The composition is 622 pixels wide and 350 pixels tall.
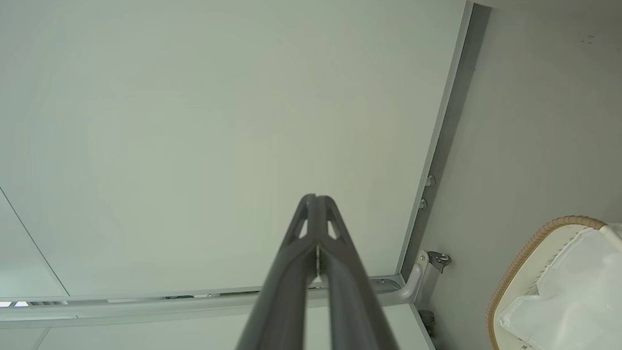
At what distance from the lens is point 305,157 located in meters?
0.739

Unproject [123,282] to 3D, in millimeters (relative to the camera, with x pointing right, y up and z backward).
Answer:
(-618, -356, -883)

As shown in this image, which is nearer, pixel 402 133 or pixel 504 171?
pixel 504 171

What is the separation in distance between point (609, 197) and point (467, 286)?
1.384 ft

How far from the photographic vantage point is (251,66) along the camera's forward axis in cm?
61.6

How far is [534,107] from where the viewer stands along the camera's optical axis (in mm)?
527

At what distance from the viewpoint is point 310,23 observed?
58.8 centimetres

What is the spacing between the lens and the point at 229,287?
934 millimetres

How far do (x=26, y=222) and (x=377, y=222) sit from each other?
1013 millimetres

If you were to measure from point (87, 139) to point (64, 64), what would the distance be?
168 millimetres

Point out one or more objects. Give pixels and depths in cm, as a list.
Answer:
- basket (516,270): 41.1 cm

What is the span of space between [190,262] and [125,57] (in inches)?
23.60

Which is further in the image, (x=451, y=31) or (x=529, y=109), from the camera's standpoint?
(x=451, y=31)

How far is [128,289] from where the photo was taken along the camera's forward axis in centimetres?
90.1

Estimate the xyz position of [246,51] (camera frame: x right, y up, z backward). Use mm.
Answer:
(-141, 267, -601)

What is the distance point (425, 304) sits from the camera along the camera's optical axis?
0.946m

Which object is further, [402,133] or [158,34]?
[402,133]

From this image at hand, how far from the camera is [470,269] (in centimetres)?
71.8
